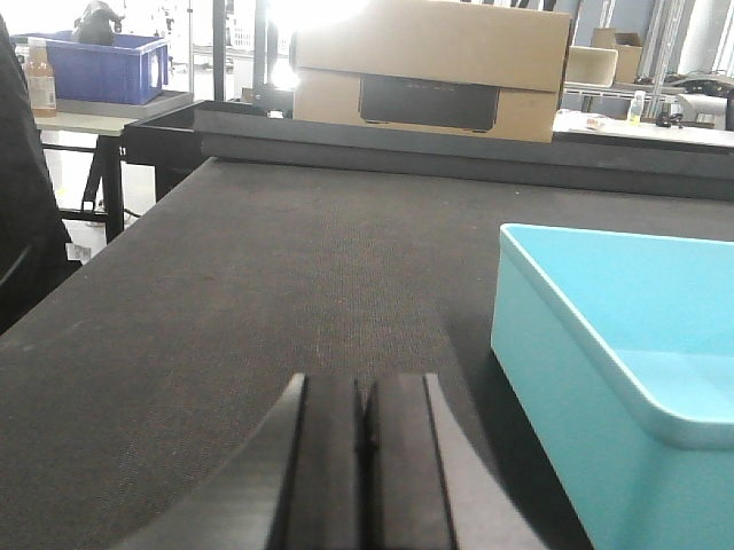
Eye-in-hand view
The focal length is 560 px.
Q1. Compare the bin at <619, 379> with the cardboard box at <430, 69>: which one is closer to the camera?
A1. bin

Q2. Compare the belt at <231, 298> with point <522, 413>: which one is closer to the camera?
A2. point <522, 413>

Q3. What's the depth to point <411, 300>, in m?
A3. 0.541

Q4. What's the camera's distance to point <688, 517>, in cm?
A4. 23.9

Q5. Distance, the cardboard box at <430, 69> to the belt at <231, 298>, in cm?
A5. 62.1

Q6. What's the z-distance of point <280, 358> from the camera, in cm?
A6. 42.9

